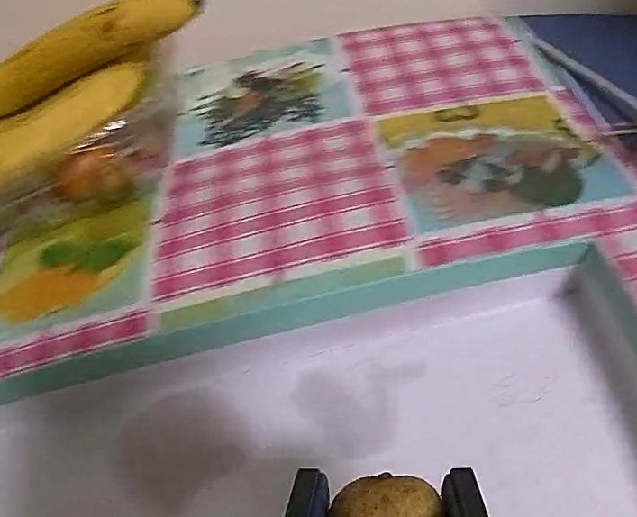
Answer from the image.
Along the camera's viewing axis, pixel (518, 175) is 26.3cm out.
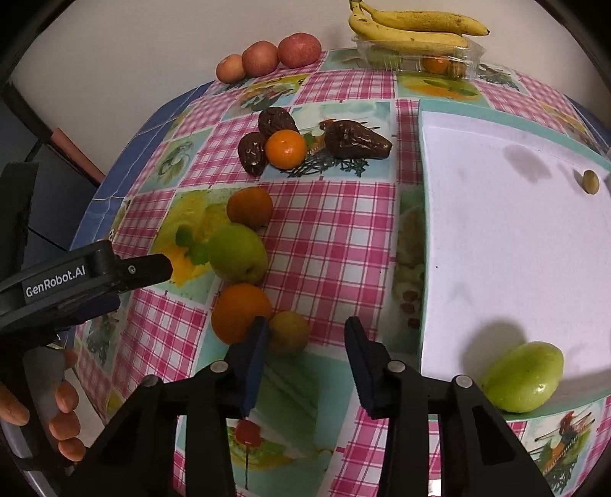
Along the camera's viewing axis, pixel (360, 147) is 16.7cm out.
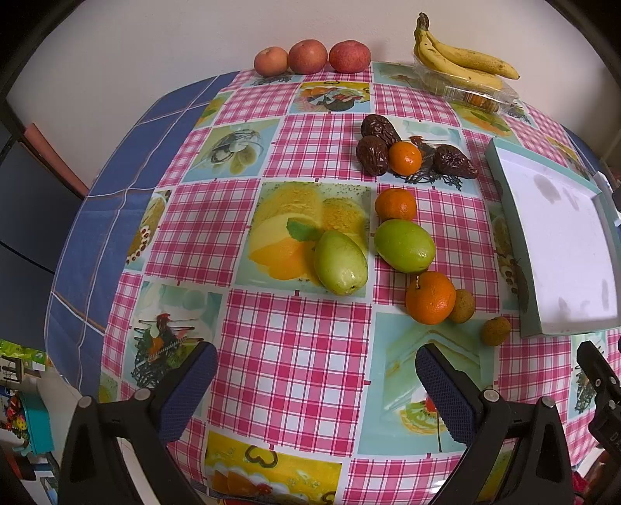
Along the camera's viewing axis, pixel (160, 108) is 39.3cm out.
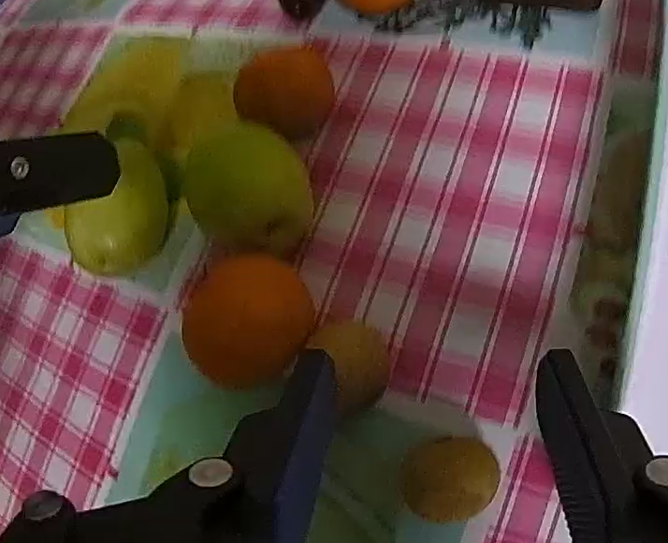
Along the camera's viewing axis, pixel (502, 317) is 16.1cm out.
